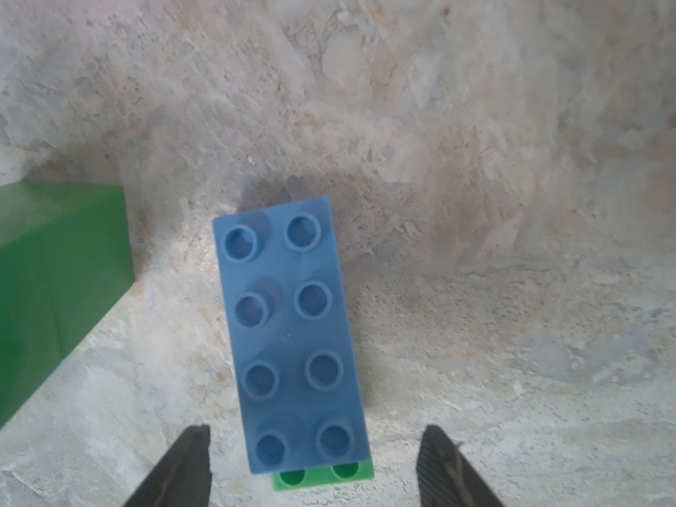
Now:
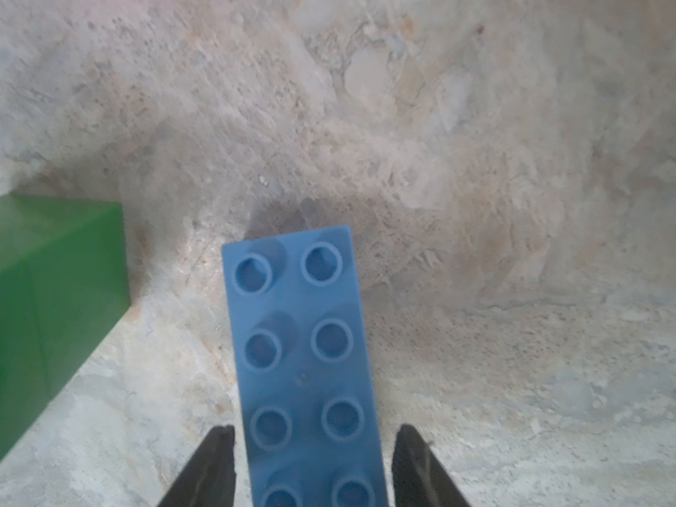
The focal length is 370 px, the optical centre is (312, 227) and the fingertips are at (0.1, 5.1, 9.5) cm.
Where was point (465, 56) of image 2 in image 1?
[433, 37]
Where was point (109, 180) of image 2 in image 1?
[111, 165]
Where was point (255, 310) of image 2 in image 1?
[244, 276]
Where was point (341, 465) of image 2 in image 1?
[324, 413]
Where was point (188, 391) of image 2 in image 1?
[190, 361]
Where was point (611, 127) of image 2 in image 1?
[575, 99]
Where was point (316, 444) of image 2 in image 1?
[301, 394]
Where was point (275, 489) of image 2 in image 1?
[265, 434]
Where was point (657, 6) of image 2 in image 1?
out of view
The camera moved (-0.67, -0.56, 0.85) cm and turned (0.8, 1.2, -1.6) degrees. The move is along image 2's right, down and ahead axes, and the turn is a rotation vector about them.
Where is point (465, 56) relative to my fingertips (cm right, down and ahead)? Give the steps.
In image 1: (433, 37)
Lens distortion: small
Corrected for the turn = (433, 37) rotated by (-0.8, -1.2, 1.6) degrees = (429, 48)
Disparity in x = 429 - 465 = -36 px
Pixels from centre = 429 - 312 = 117 px
Depth = (focal length × move right - pixels from centre × move ahead) / disparity = (370 × (-0.67) - 117 × 0.85) / (-36) = (-247.9 - 99.45) / (-36) = -347.35 / (-36) = 9.6 cm
Right of the camera ≈ 4.0 cm
Down from the camera ≈ -4.2 cm
Offset = (right, down, depth) - fingertips = (4.0, -4.2, 9.6) - (0.1, 5.1, 9.5) = (3.9, -9.3, 0.1) cm
If I closed now, would that point be between the fingertips? no
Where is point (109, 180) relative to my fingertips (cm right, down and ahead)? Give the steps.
In image 1: (111, 165)
Lens distortion: small
Corrected for the turn = (111, 165) rotated by (-0.8, -1.2, 1.6) degrees = (103, 164)
Disparity in y = 164 - 180 = -16 px
Pixels from centre = 164 - 227 = -63 px
Depth = (focal length × move down - pixels from centre × move ahead) / disparity = (370 × (-0.56) - (-63) × 0.85) / (-16) = (-207.2 - (-53.55)) / (-16) = -153.65 / (-16) = 9.6 cm
Right of the camera = (x - centre x) × depth / focal length = (109 - 312) × 9.6 / 370 = -5.3 cm
Down from the camera = (y - centre y) × depth / focal length = (180 - 227) × 9.6 / 370 = -1.2 cm
Offset = (right, down, depth) - fingertips = (-5.3, -1.2, 9.6) - (0.1, 5.1, 9.5) = (-5.4, -6.3, 0.1) cm
If I closed now, would that point be between the fingertips? no
